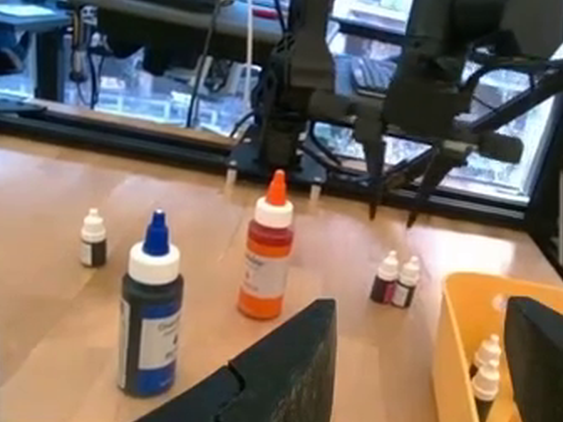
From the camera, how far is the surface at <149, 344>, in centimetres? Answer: 33.2 cm
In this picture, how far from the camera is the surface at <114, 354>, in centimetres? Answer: 38.6 cm
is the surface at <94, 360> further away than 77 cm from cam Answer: no
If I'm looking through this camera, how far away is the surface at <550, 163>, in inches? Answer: 26.6 in
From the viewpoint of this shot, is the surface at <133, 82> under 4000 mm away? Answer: yes
